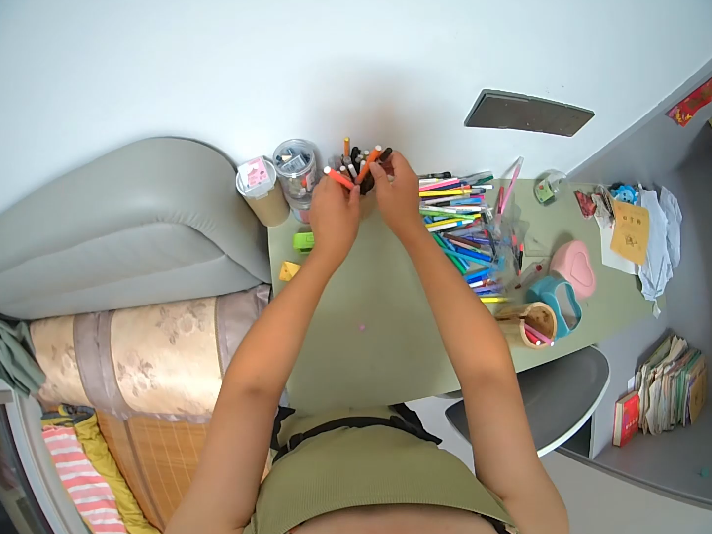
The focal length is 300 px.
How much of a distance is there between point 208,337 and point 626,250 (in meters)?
1.221

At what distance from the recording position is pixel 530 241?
629mm

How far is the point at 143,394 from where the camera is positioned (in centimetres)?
69.9

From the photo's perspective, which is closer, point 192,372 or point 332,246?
point 332,246

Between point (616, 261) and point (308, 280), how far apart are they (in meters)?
0.860

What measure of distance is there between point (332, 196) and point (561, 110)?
1.395 ft

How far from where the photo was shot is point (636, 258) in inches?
23.59

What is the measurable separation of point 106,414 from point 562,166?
1666 millimetres

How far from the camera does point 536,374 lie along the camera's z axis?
66.7 centimetres

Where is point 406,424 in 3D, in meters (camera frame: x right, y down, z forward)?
(0.082, 0.255, 0.438)

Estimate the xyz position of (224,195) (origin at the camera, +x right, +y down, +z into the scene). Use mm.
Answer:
(-198, -109, 418)

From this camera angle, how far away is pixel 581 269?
547 millimetres

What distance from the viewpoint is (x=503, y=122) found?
0.416 m

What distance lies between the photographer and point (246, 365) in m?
0.312

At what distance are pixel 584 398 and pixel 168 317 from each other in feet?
3.658

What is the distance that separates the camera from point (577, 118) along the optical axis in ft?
1.303

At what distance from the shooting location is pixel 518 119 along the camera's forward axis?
0.412 m

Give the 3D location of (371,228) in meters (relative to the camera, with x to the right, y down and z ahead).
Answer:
(0.032, -0.077, 0.605)

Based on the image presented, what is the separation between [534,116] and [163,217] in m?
0.596
